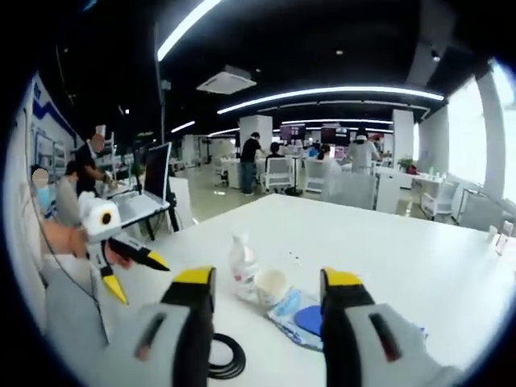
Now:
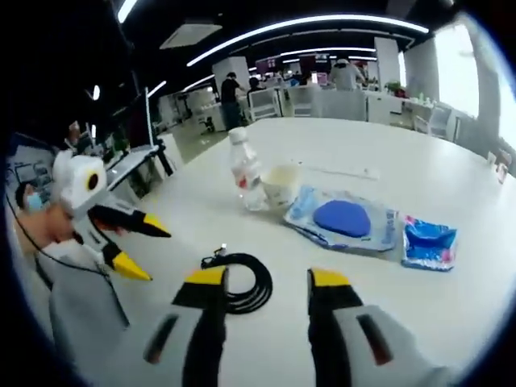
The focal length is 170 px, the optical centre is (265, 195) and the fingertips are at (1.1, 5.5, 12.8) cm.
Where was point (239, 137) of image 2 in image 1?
[241, 241]
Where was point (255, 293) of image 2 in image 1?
[229, 368]
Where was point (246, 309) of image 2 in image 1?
[219, 376]
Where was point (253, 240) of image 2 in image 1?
[237, 325]
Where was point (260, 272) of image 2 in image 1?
[237, 352]
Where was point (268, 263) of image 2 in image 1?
[246, 348]
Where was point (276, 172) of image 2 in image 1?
[268, 277]
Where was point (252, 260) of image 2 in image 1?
[233, 342]
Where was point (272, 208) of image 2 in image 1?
[259, 302]
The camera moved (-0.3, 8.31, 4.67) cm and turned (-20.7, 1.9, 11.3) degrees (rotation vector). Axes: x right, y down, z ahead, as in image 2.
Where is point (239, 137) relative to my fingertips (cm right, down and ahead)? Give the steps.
Match in image 1: (241, 241)
Lens distortion: too large to triangulate
Estimated depth: about 28.3 cm
Right of the camera: about -4.6 cm
Down from the camera: about -10.2 cm
Offset = (right, down, depth) - fingertips = (-4.6, -10.2, 28.3) - (1.1, 5.5, 12.8) = (-5.7, -15.7, 15.5) cm
Between the fingers? no
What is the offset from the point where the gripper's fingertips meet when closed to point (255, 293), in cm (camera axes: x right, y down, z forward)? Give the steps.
Match in image 1: (229, 368)
Lens distortion: too large to triangulate
Estimated depth: about 21.2 cm
Right of the camera: about -1.5 cm
Down from the camera: about 14.0 cm
Offset = (right, down, depth) - fingertips = (-1.5, 14.0, 21.2) - (1.1, 5.5, 12.8) = (-2.6, 8.5, 8.4) cm
Between the fingers? no
